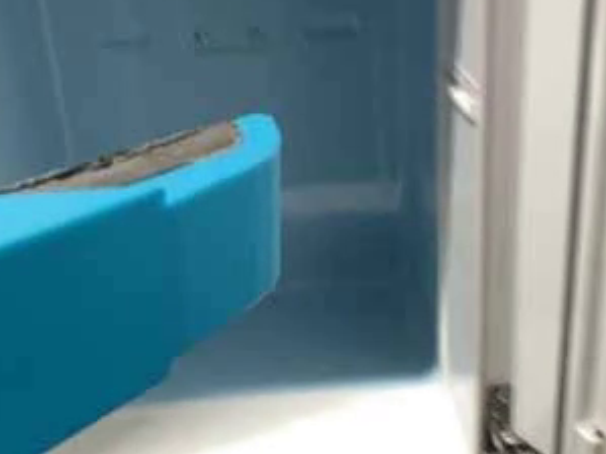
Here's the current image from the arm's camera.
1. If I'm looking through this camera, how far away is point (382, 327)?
The camera is 50.0 centimetres from point (382, 327).
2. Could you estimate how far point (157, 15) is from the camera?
49.9 centimetres.
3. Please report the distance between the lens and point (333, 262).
Depth: 55.7 centimetres.
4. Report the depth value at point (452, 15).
About 34.5 centimetres from the camera.
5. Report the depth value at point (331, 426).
It's about 41.7 centimetres away.
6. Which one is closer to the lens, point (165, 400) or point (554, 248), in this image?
Point (554, 248), I think.
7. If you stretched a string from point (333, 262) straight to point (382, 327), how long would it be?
Close to 7.2 centimetres.
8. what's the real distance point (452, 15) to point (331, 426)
Roughly 19.6 centimetres.
